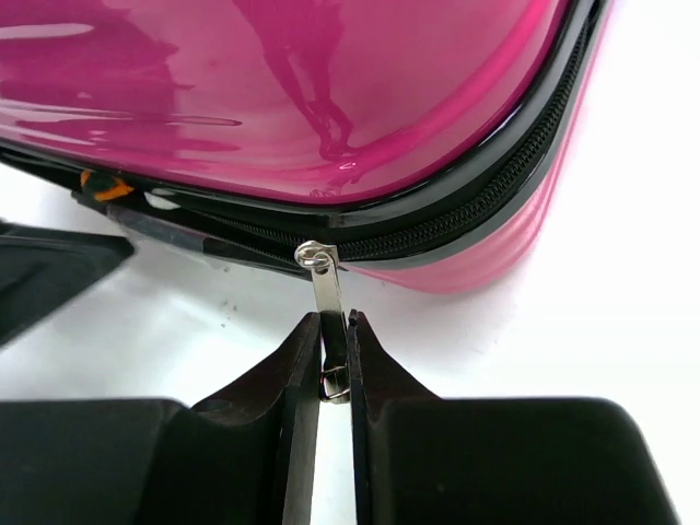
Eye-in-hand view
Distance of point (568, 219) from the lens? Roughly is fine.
Roughly 9 inches
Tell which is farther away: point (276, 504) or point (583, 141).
Point (583, 141)
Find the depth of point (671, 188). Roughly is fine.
Roughly 9 inches
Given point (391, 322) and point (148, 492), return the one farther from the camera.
Point (391, 322)
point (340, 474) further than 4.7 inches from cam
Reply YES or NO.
YES
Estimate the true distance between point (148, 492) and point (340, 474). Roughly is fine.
Roughly 10 inches
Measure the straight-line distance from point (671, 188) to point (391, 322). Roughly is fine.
Roughly 7 inches
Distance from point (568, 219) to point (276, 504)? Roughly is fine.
Roughly 9 inches
